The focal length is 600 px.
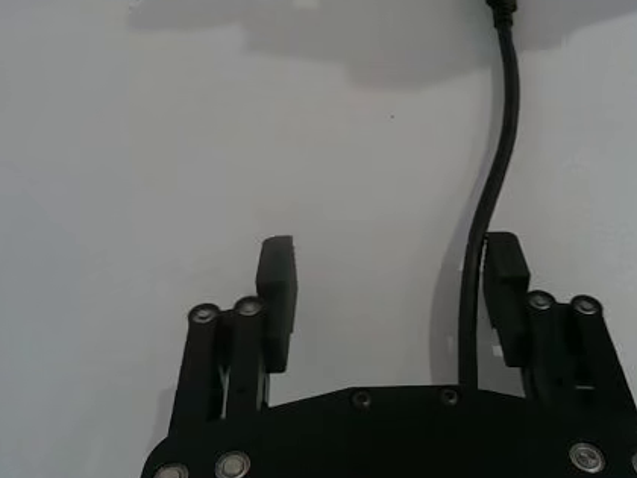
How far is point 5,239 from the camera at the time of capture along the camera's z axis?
232 millimetres

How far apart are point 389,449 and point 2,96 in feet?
0.746

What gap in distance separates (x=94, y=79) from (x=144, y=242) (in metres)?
0.079

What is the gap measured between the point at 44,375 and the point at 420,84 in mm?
168

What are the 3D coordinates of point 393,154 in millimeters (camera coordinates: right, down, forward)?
(27, -31, 214)

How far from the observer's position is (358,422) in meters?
0.115

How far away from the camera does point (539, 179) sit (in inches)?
7.82

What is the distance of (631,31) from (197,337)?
18.6 cm

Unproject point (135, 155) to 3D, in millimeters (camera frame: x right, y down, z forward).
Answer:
(-70, -32, 236)

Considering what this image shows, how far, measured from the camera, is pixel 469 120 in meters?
0.211

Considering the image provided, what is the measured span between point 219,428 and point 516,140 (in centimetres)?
14.4

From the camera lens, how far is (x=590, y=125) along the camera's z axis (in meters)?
0.202

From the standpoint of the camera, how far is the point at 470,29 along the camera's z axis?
0.223 m

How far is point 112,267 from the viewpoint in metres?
0.220

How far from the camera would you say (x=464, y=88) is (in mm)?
216

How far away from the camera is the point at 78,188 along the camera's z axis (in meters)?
0.235

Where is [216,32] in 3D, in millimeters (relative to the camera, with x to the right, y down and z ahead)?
(-42, -85, 247)

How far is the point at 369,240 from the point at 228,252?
1.95 inches
